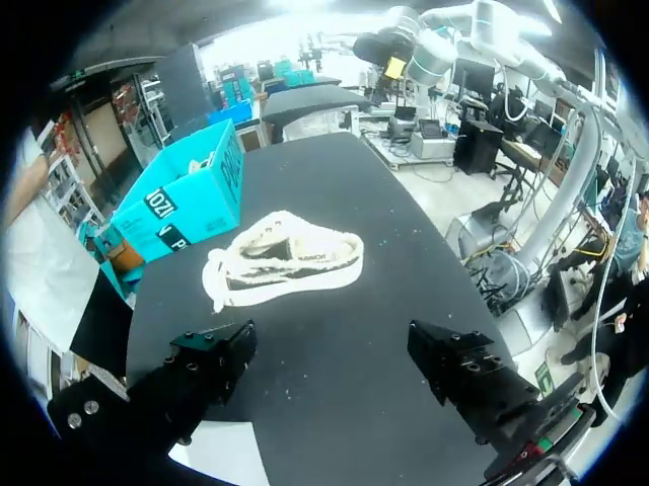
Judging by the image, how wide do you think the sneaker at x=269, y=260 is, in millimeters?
Something like 123 mm.
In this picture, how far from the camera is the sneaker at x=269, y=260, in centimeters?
Depth: 24.4 cm.
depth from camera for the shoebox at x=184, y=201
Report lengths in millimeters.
Approximately 327 mm.
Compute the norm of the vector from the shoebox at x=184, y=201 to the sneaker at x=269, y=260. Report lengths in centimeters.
That's roughly 24.9 cm.
